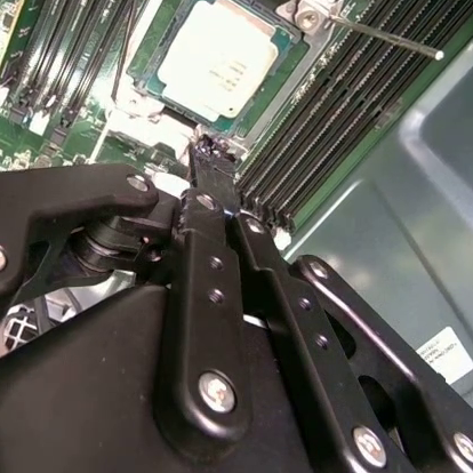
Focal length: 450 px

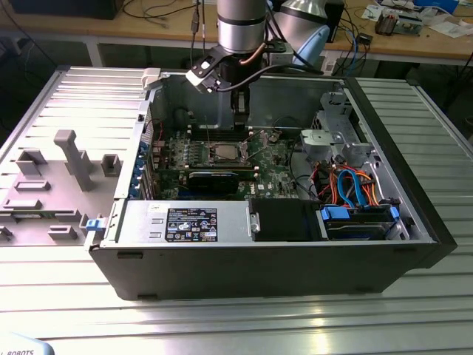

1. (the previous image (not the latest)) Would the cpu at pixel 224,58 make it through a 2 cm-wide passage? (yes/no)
no
